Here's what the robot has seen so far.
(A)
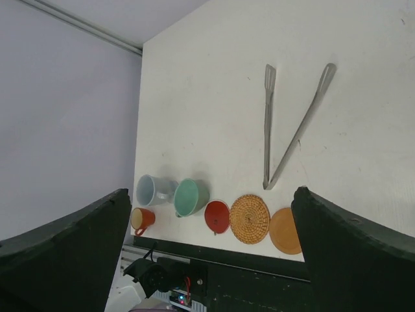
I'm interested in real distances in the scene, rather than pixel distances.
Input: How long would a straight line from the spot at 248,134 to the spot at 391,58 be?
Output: 314 mm
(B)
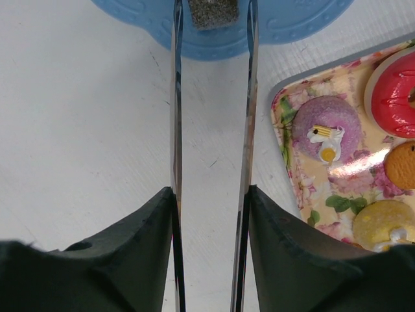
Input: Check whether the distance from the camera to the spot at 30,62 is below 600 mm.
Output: yes
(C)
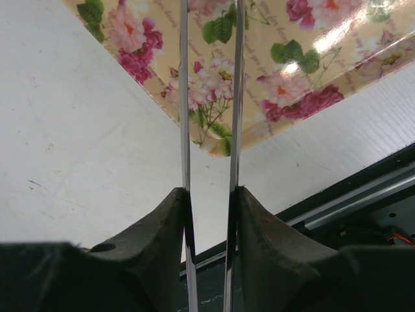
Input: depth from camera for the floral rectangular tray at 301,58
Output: 200 mm
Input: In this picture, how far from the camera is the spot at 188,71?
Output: 224 mm
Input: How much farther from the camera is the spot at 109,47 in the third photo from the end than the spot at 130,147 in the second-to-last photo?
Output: 705 mm
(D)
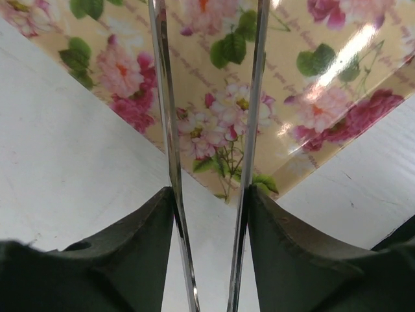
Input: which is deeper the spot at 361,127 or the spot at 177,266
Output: the spot at 177,266
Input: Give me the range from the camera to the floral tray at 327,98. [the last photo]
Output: 169 mm
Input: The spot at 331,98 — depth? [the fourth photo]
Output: 169 mm
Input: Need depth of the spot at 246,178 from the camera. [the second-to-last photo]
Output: 288 mm
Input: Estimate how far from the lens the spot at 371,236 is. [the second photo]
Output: 244 mm
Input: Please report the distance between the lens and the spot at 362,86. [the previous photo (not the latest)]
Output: 189 mm
